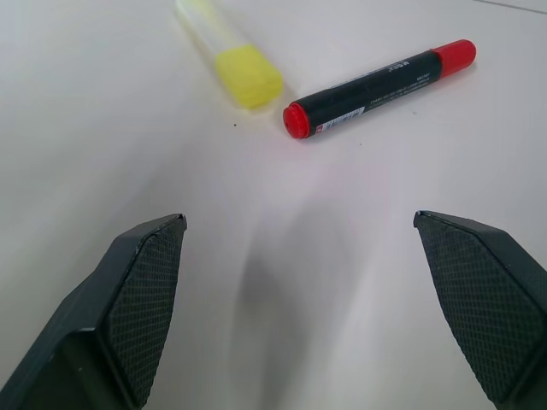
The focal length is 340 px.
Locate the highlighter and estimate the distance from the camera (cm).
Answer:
[229,53], 17.9 cm

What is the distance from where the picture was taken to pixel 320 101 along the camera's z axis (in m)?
0.16

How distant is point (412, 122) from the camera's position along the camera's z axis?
17.8 centimetres

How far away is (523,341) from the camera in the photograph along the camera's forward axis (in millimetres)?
60

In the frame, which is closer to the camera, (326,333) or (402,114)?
(326,333)

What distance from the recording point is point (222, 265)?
0.13 metres

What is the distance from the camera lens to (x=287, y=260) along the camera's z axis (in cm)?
13.4

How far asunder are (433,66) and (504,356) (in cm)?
16.0

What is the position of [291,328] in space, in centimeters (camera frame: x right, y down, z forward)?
(0.8, 4.4, 12.0)

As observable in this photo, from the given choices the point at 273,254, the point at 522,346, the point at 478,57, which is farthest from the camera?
the point at 478,57

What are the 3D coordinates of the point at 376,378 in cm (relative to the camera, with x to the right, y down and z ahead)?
(3.6, 5.7, 11.1)

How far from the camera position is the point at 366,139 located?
0.556 ft

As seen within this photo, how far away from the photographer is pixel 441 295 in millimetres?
88

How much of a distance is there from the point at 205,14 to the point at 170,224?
0.18 meters

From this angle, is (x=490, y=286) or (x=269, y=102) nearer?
(x=490, y=286)

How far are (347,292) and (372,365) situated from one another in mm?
26

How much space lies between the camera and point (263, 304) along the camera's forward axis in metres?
0.12
